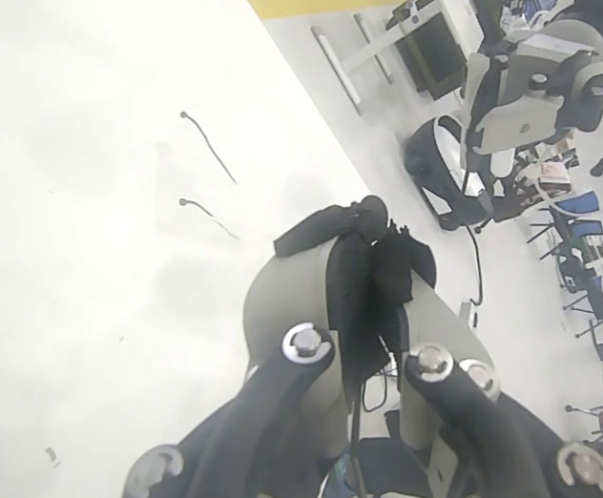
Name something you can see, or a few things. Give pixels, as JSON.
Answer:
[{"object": "thin black strip", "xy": [363, 476]}]

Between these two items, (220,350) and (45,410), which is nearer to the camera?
(45,410)

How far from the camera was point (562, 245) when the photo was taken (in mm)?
4270

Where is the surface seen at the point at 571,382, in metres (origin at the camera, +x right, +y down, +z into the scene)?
(2.638, 1.296, 3.684)

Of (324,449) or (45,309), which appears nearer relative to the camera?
(324,449)

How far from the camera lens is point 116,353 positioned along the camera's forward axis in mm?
325

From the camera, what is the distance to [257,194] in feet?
1.605

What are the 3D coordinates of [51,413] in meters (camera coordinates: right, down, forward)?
(-0.143, 0.098, 0.286)

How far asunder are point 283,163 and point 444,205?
7.070 ft

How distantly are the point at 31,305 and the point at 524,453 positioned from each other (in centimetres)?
30.8

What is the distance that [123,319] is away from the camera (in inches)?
13.29

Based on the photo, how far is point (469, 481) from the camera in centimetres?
6.9

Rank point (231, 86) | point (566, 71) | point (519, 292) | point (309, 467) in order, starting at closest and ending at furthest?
point (309, 467) → point (566, 71) → point (231, 86) → point (519, 292)

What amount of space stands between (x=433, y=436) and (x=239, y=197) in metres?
0.409

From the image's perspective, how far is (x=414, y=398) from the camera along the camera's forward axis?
0.273 feet

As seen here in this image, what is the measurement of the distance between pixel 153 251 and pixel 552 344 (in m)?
4.200

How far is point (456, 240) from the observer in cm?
273.3

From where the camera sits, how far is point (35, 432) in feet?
0.910
